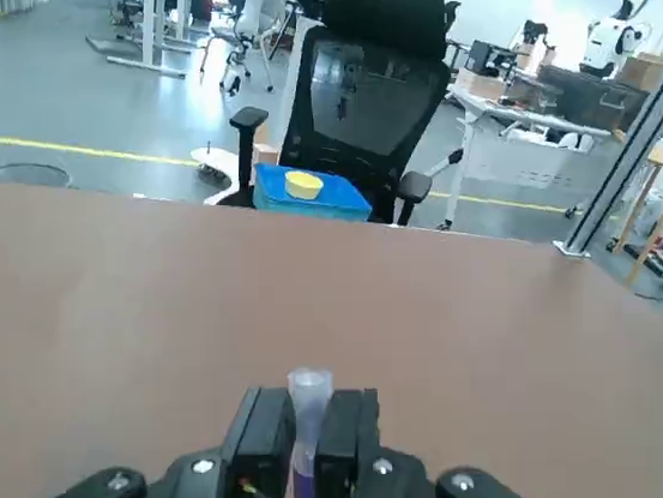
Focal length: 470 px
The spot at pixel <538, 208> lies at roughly 3.4 meters from the camera.
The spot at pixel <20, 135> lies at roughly 2.6 meters from the camera.
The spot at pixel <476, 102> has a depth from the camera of 2.4 meters.
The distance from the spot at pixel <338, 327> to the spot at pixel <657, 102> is 0.7 meters.
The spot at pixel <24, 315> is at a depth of 0.5 meters.
